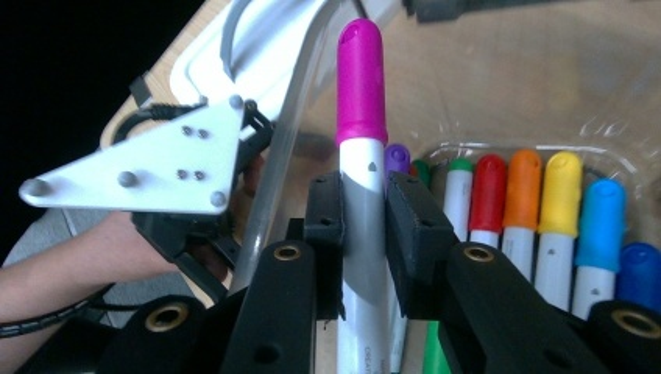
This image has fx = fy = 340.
The estimated distance from the pink-capped marker at pixel 360,94 to the spot at pixel 384,270 is five centimetres.
The pink-capped marker at pixel 360,94 sits ten centimetres from the camera.
The distance from the camera to the spot at pixel 384,270 is nine centimetres.
Between the spot at pixel 572,246 and the spot at pixel 477,102, the greater distance from the camera belongs to the spot at pixel 477,102.
Checking the spot at pixel 590,293 against the spot at pixel 434,222, the one with less depth is the spot at pixel 434,222.
distance from the spot at pixel 590,293 to the spot at pixel 572,246 is roughly two centimetres
